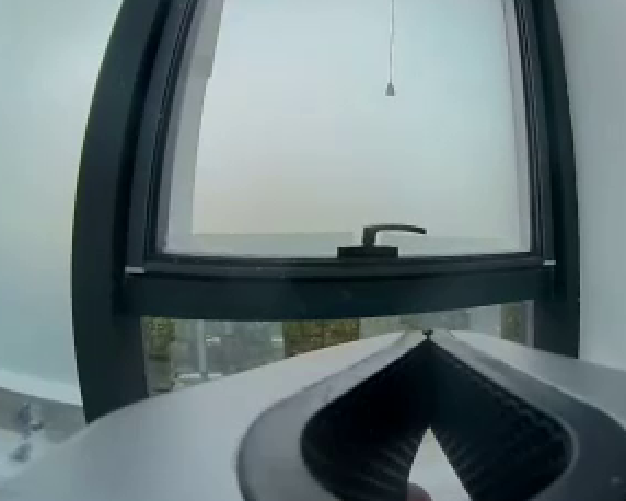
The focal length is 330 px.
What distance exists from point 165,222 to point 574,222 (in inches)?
32.77

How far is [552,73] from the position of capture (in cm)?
55.7

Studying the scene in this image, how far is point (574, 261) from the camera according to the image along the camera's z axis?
1.893 ft

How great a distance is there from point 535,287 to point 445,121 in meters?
0.437

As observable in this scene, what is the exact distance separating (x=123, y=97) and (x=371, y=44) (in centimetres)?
50.5

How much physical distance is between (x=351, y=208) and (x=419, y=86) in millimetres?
324

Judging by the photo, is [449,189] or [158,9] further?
[449,189]

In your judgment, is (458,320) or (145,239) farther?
(458,320)

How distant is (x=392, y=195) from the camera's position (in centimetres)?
66.0

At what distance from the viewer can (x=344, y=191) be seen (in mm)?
652

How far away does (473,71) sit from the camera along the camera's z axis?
65.8 cm

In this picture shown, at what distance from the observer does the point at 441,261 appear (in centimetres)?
61.1

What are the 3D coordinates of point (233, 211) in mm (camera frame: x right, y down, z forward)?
(-151, -71, 643)

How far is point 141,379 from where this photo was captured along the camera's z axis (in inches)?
23.87

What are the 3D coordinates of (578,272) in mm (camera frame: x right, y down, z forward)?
(567, 76, 577)

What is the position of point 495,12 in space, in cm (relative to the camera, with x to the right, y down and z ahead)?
(46.7, -65.3, 65.3)

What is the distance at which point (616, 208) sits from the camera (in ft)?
1.520

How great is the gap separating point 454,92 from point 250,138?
0.470 meters

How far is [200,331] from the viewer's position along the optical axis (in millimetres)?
648

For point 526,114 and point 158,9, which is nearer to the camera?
point 158,9

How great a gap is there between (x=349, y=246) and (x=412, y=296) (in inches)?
6.17
